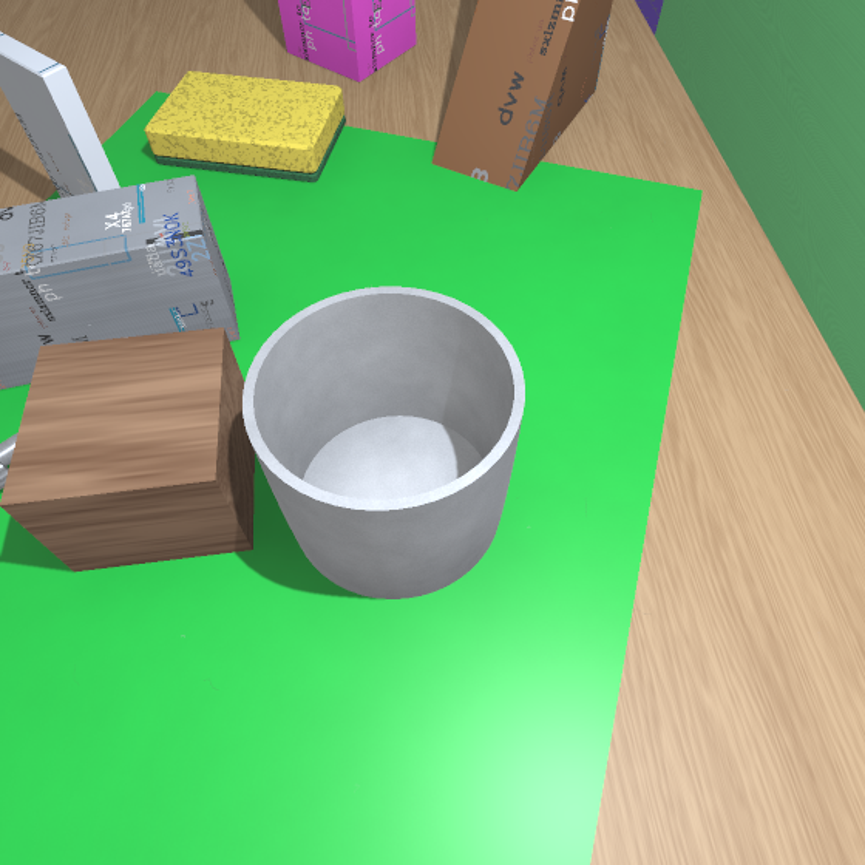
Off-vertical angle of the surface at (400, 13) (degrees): 0 deg
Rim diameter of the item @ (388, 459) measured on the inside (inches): 3.6in
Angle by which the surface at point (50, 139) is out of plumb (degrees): 0 deg
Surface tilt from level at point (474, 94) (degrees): 52 deg
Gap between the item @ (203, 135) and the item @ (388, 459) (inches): 7.5in
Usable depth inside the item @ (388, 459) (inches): 3.1in
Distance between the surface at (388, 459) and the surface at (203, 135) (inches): 10.2in
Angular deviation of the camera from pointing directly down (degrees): 34 deg
